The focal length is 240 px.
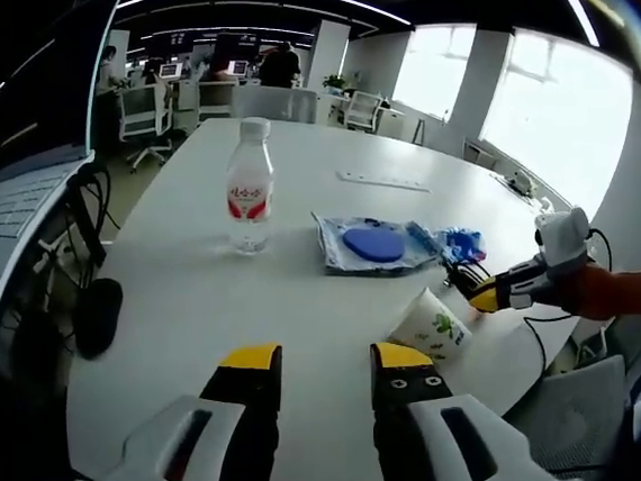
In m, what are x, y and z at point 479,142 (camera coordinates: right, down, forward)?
(1.978, -1.239, 2.300)

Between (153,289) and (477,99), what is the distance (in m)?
3.49

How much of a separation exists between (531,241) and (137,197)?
2511 mm

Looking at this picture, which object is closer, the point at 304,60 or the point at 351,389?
the point at 351,389

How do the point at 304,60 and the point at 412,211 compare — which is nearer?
the point at 412,211

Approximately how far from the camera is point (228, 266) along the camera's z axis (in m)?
0.29

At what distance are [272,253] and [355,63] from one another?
21.796ft

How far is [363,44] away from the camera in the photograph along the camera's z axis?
4729mm

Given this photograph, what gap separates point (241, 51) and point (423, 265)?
3.42m

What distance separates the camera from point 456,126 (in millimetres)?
2595

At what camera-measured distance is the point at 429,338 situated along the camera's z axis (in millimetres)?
210

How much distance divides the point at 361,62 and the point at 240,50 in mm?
4064

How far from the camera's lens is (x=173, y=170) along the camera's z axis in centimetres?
46.9

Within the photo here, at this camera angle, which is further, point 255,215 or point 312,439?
point 255,215

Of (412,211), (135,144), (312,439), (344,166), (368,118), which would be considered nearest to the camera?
(312,439)

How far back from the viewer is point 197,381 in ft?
0.57

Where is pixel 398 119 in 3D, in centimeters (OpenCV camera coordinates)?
(118.0, -184.8, 315.8)

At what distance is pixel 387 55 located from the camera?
3.91m

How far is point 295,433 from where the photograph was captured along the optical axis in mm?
156

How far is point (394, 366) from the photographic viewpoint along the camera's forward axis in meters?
0.09

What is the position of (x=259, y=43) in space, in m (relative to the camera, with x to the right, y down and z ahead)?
(-0.847, -2.656, 2.304)

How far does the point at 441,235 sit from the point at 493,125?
9.582 ft

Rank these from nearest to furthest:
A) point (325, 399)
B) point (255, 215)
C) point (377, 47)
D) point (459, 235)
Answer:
point (325, 399) → point (255, 215) → point (459, 235) → point (377, 47)
